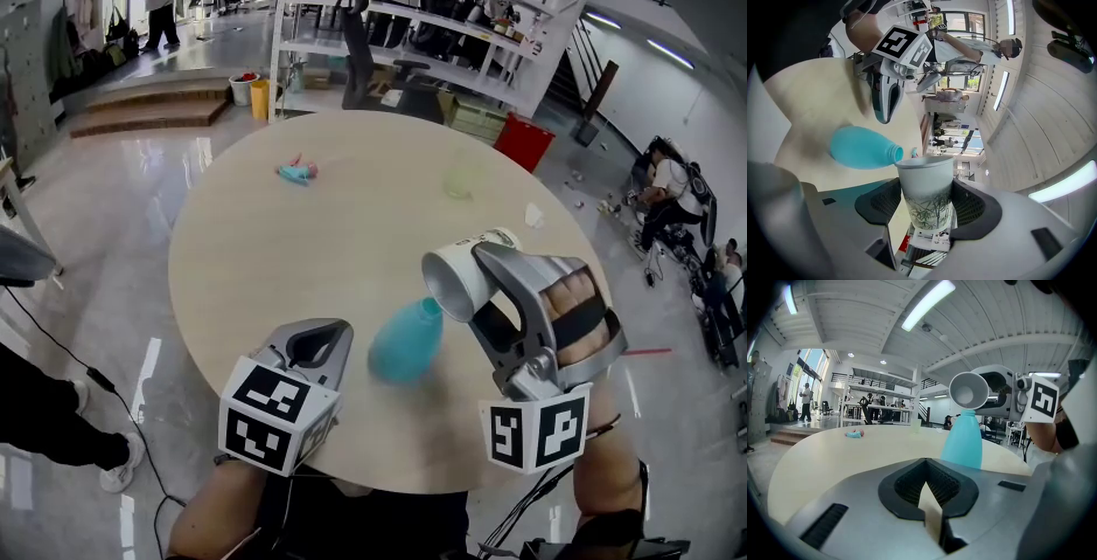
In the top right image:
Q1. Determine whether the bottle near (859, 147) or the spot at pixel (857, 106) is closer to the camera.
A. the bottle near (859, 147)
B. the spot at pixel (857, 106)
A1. A

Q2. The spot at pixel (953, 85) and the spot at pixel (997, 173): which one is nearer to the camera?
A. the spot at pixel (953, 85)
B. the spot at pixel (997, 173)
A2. B

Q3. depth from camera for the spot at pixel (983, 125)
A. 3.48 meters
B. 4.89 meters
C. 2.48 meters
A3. A

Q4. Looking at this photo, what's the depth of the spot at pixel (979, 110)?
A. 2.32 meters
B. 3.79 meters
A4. B

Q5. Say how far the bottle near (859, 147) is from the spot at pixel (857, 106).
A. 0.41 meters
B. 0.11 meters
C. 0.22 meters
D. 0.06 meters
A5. B

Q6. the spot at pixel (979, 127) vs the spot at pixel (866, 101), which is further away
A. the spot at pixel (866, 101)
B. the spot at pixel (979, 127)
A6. B

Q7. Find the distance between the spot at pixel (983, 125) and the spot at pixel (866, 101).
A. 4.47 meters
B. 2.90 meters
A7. A

